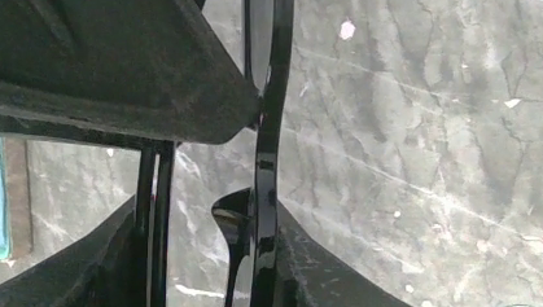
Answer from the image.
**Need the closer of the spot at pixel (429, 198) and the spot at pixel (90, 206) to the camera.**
The spot at pixel (429, 198).

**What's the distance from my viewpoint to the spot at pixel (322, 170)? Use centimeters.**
23.9cm.

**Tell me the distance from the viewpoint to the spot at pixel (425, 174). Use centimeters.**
21.8cm.

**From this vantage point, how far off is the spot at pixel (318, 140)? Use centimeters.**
23.9cm.

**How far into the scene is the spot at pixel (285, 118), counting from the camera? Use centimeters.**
24.6cm.

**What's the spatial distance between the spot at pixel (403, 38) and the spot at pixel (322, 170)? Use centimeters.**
6.3cm.

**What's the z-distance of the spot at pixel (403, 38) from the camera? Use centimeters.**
21.9cm.

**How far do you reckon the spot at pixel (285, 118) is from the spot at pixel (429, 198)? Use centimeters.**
6.9cm.

